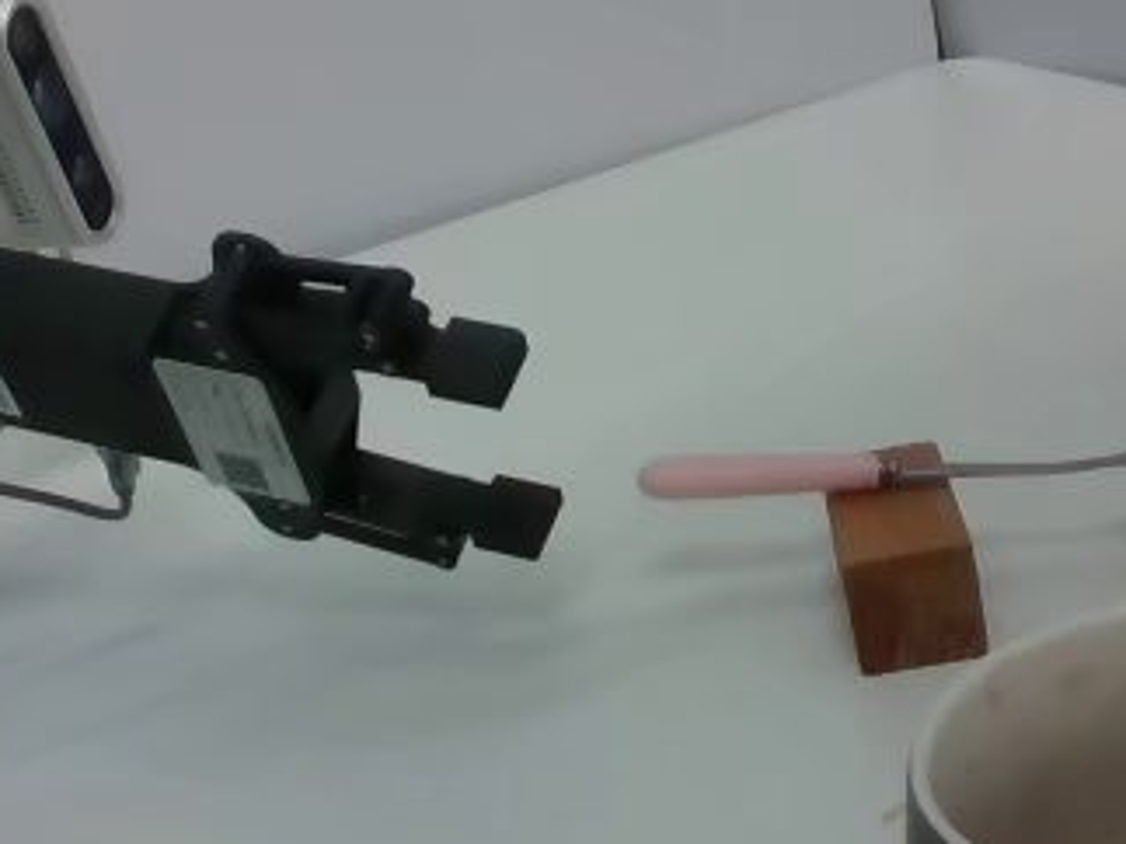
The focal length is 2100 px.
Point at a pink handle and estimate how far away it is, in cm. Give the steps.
Position in the image: (685, 476)
Edges: (639, 476), (880, 476)
Size in the image = 880 - 639 = 241 px
True size ≈ 5.8 cm
Distance = focal length * true size / size in the image = 2100 * 5.8 / 241 = 50.5 cm
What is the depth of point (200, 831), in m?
0.492
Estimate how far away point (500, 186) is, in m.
0.913
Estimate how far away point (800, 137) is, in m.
0.904
